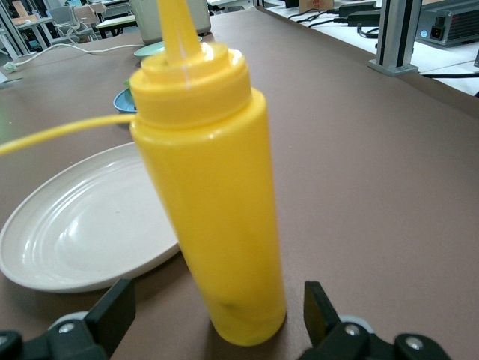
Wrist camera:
(1) Direction in the image for moving the bottle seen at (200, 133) to the cream plate seen at (93, 226)? Answer up or down.
Solution: down
(2) quick one: does the cream plate seen at (93, 226) move right or left to get to the bottle?
Solution: right
(3) Depth from the camera, the cream plate seen at (93, 226) as reference: is the bottle farther or closer?
Solution: closer
